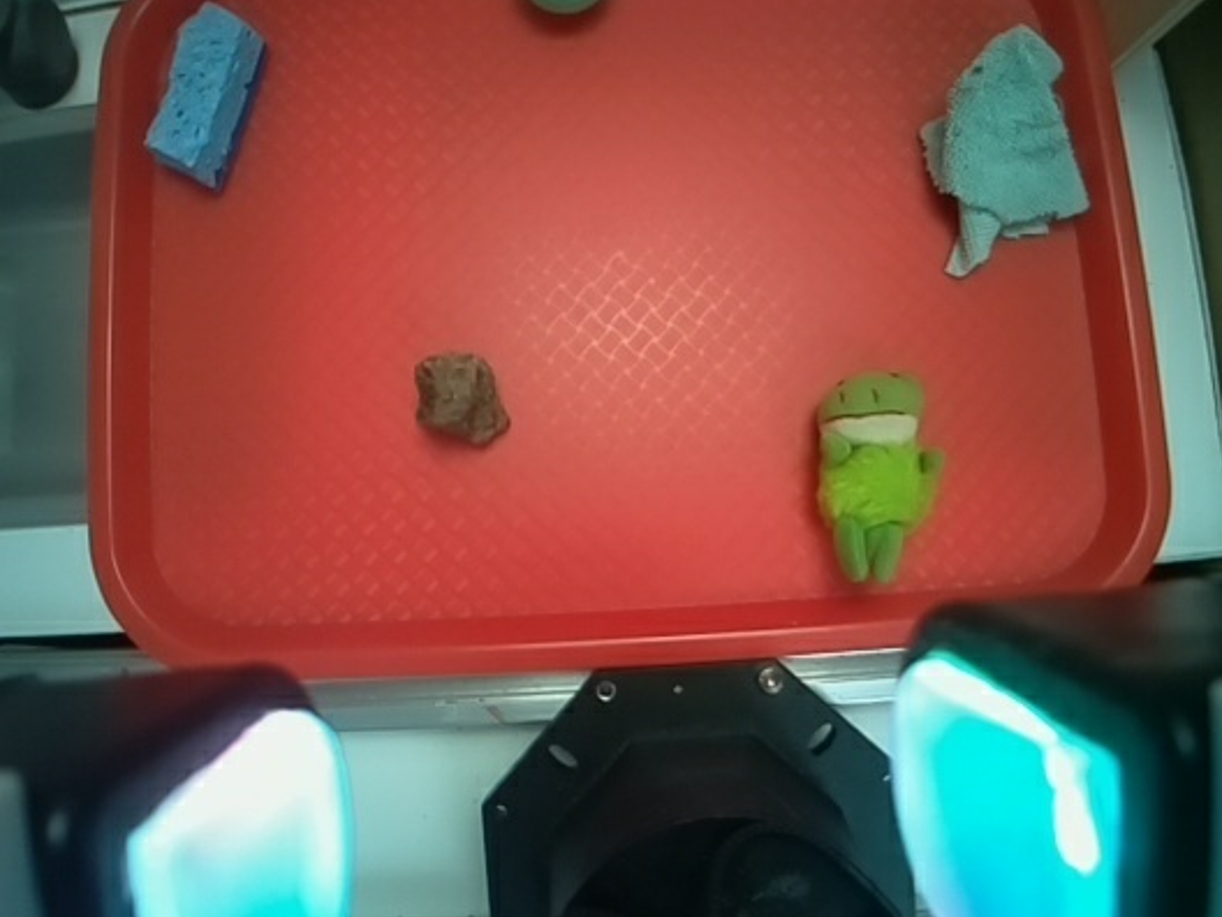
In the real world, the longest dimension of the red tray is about 41.4 centimetres.
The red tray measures 26.7 centimetres across.
